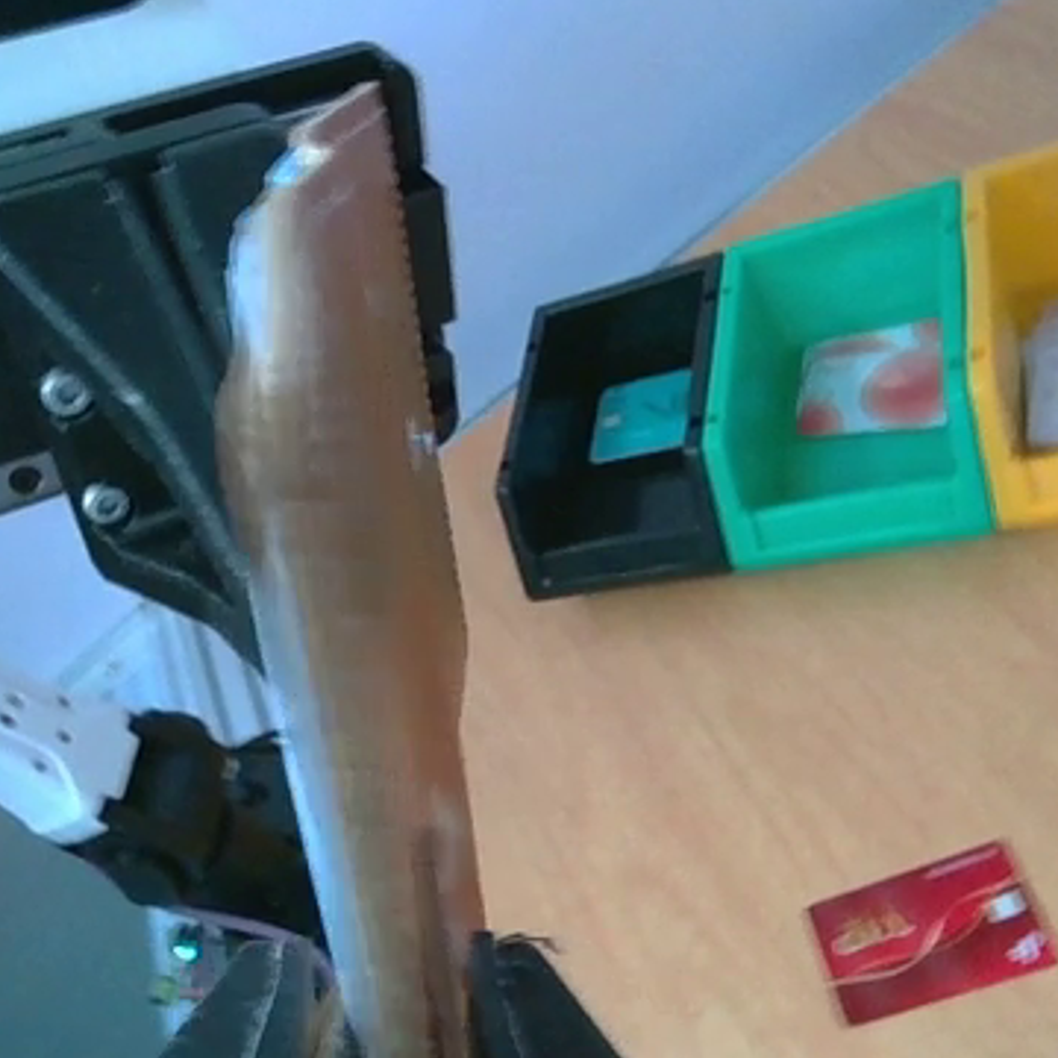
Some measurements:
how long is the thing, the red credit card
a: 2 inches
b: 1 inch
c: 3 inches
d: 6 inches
c
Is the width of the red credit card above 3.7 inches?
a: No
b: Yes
a
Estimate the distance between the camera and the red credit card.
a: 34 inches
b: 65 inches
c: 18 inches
c
